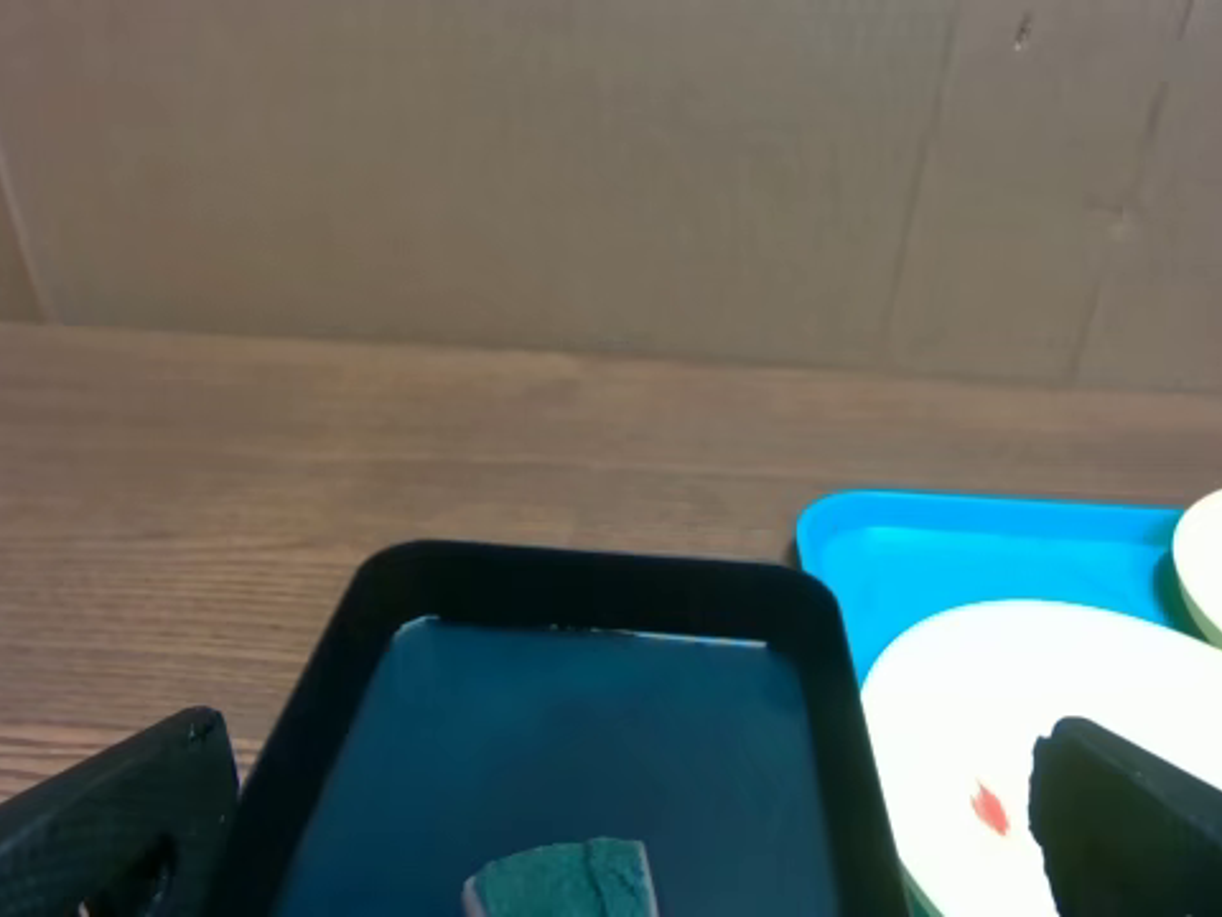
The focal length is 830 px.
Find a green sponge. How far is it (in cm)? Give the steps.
Position in the image: (563, 880)
Edge pixels: (472, 877), (650, 877)
Span in the image = 650 - 472 = 178 px
True span: about 4.8 cm
Depth = focal length * true span / span in the image = 830 * 4.8 / 178 = 22.4 cm
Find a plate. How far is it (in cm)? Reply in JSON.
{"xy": [1004, 666], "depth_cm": 32.7}
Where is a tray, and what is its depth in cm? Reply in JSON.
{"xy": [915, 551], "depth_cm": 41.4}
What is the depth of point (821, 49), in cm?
52.1
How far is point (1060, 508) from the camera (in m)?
0.43
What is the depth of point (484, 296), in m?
0.61
